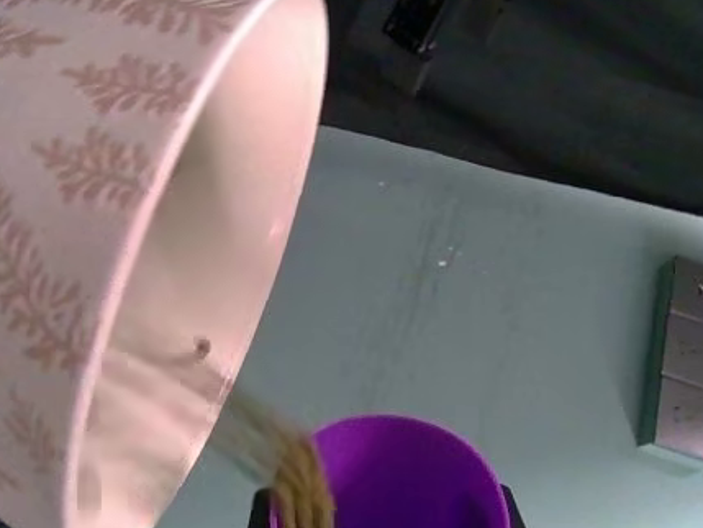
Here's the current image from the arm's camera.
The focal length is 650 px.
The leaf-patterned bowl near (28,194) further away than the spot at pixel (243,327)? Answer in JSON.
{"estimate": false}
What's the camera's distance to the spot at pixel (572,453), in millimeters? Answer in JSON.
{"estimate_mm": 764}
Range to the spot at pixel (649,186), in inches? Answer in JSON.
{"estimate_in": 33.6}
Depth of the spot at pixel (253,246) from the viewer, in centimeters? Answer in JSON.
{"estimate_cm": 20.5}
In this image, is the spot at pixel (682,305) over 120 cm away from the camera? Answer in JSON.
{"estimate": false}
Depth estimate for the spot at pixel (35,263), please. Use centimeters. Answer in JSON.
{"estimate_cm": 8.6}
